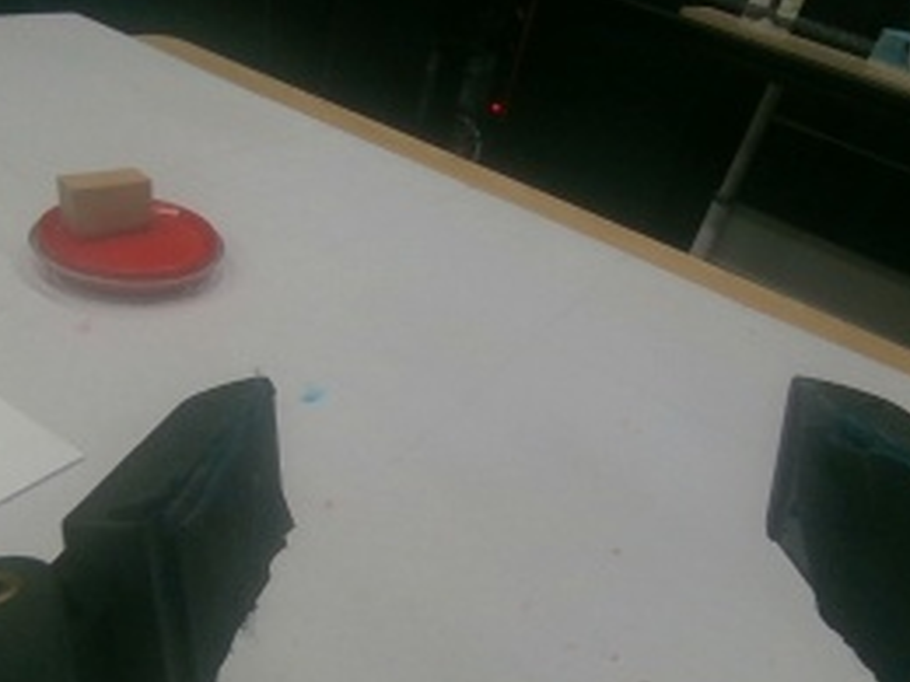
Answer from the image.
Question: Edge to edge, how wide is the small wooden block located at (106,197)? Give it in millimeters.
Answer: 25

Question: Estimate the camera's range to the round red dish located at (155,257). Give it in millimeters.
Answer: 327

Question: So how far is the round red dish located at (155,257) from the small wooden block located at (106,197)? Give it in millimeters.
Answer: 31

